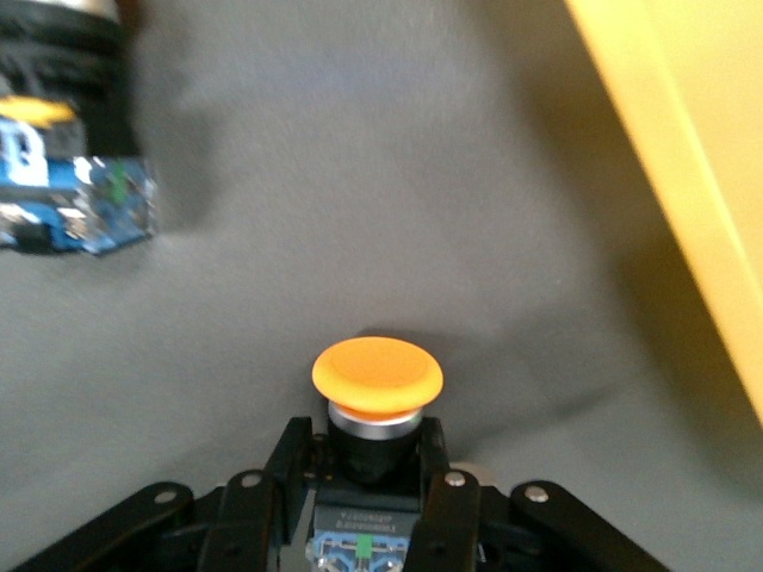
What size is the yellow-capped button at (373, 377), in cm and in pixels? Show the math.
Physical size ≈ 4.0 cm
Opposite edges: (312, 377), (442, 377)
Apparent size = 442 - 312 = 130 px
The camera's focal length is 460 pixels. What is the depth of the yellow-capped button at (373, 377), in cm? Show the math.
Distance from the camera = focal length × physical size / apparent size = 460 × 4.0 / 130 = 14.2 cm
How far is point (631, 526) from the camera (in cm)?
18.8
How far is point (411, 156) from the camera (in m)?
0.146
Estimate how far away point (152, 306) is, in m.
0.155
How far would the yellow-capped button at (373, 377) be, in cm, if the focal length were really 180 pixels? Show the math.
Distance from the camera = focal length × physical size / apparent size = 180 × 4.0 / 130 = 5.5 cm
